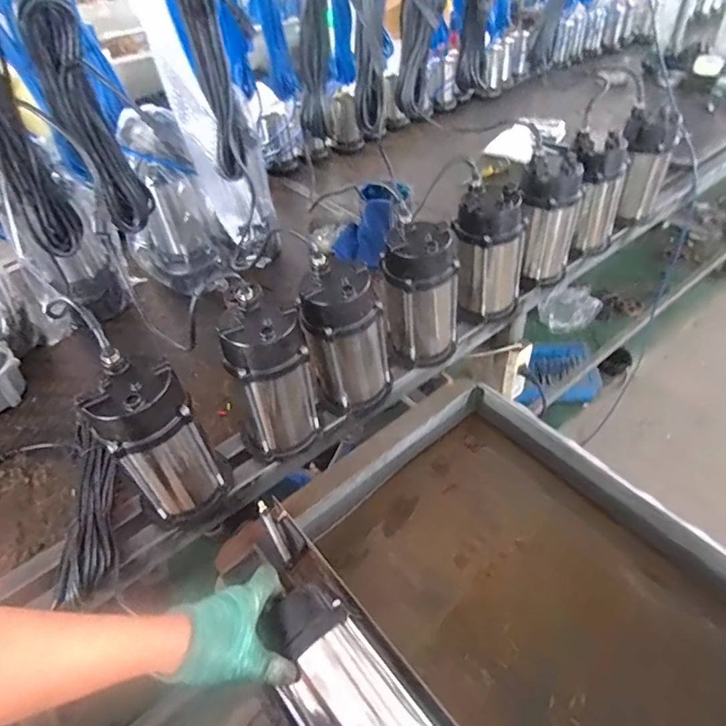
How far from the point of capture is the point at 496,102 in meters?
2.051

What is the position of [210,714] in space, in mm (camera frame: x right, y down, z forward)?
(-381, 881, 1220)

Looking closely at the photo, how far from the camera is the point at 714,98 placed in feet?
6.094

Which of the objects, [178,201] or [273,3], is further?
[273,3]

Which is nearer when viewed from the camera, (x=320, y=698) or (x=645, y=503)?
(x=320, y=698)

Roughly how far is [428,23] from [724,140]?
1271 mm

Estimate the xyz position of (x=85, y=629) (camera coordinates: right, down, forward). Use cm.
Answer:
(-23.9, 22.9, 42.0)

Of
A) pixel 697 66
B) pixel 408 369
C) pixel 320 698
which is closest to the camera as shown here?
pixel 320 698

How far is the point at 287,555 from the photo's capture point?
689mm

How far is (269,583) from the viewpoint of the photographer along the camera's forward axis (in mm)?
550

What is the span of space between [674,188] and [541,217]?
0.703m

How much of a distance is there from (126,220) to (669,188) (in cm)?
147.2

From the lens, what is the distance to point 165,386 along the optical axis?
0.620 meters

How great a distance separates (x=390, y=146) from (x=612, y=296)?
4.174 feet

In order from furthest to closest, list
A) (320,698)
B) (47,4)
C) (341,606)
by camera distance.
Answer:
(47,4) > (341,606) > (320,698)

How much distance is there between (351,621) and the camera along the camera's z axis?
1.796ft

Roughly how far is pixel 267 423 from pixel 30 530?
416mm

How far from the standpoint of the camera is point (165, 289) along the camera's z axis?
1.241 m

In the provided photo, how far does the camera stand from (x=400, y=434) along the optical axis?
2.810 feet

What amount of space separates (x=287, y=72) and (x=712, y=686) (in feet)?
5.001

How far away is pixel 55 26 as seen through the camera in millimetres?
655

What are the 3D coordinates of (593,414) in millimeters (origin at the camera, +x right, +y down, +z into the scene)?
(886, 199, 1877)

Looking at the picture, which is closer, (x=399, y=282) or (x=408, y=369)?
(x=399, y=282)
